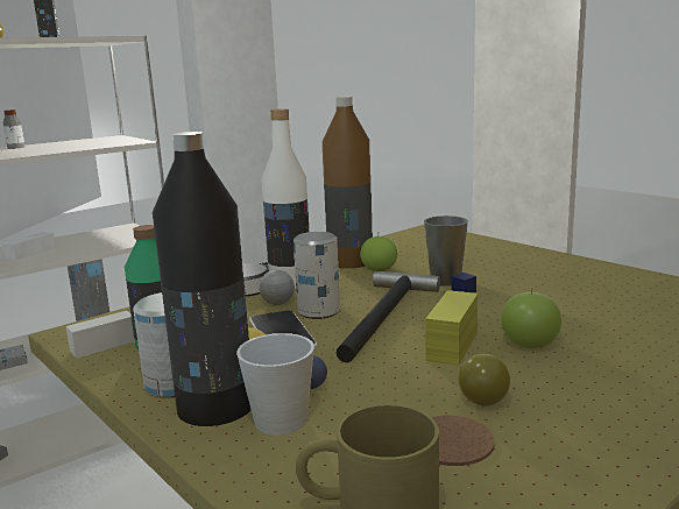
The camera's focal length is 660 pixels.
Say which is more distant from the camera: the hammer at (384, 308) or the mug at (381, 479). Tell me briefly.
That would be the hammer.
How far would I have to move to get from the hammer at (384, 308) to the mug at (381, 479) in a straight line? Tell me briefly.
Roughly 46.8 centimetres in a straight line.
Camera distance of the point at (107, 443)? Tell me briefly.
That's 196.1 centimetres.
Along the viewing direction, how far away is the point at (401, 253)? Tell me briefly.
The depth is 131.0 centimetres.
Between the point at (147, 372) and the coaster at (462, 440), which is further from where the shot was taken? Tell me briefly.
The point at (147, 372) lies farther out.
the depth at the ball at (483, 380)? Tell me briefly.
Roughly 70.6 centimetres.
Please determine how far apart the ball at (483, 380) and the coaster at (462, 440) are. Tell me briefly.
Around 7.5 centimetres, point to point.
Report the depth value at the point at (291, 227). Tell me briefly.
It's about 110.6 centimetres away.
